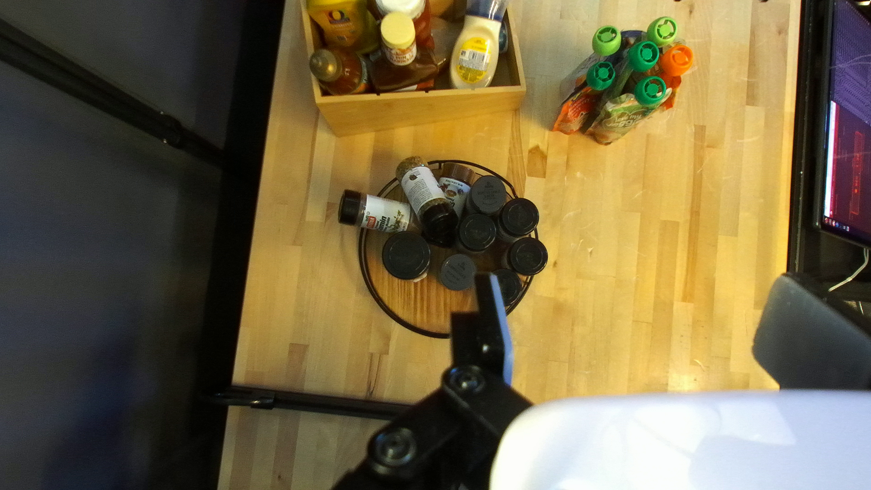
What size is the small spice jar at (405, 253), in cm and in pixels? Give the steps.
Actual size: about 5.4 cm
Endpoints: (401, 279), (410, 232)
Apparent size = sqrt((410 - 401)^2 + (279 - 232)^2) = 48 px
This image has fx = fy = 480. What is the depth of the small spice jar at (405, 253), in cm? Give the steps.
Distance = focal length * actual size / apparent size = 480 * 5.4 / 48 = 54.0 cm
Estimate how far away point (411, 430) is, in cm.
9.8
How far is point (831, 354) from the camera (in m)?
0.122
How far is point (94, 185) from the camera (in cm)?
59.0
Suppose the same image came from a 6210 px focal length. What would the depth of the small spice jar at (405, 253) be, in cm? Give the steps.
Distance = focal length * actual size / apparent size = 6210 * 5.4 / 48 = 698.6 cm
